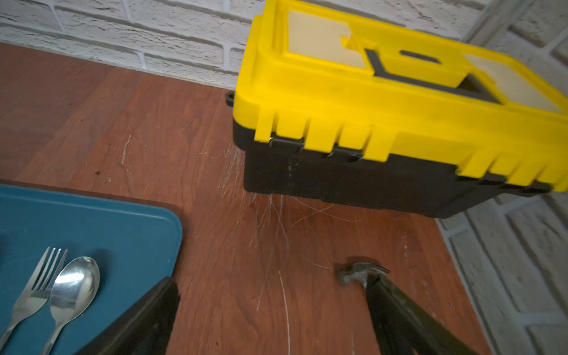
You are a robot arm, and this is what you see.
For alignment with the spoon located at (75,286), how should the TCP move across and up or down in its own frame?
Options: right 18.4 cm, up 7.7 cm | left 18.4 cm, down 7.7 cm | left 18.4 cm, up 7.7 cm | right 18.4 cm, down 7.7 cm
left 18.4 cm, down 7.7 cm
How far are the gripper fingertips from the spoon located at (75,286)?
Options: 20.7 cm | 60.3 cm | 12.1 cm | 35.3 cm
20.7 cm
